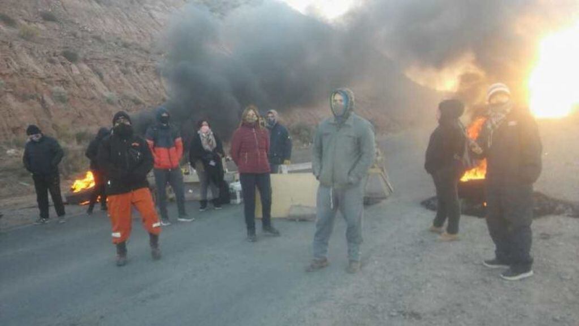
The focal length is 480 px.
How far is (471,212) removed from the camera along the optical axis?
699 cm

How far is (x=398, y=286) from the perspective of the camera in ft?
14.3

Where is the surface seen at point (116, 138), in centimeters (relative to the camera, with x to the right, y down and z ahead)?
(-196, -27, 548)

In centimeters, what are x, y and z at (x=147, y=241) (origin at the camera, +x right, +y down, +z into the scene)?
(-194, 106, 661)

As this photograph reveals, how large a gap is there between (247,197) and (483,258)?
2.87m

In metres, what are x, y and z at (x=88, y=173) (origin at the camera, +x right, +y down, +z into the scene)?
(-4.81, 0.24, 11.61)

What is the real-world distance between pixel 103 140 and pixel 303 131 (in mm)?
21054

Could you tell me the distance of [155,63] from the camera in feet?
92.5

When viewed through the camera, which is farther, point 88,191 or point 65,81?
point 65,81

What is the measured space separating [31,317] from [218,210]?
4558mm

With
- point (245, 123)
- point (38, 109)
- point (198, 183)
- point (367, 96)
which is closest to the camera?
point (245, 123)

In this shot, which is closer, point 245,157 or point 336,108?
point 336,108

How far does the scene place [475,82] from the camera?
1570 centimetres

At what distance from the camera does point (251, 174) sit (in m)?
6.24

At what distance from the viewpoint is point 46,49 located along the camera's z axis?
2312 cm

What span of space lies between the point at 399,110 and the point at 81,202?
32535mm

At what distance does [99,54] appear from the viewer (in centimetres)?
2600

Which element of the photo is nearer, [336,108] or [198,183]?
[336,108]

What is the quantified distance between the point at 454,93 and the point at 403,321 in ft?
48.2

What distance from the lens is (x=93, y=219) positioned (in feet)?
28.4

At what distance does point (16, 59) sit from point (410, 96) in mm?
22976

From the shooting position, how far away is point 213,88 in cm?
1778

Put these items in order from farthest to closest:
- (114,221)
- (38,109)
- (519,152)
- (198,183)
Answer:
(38,109) > (198,183) > (114,221) > (519,152)
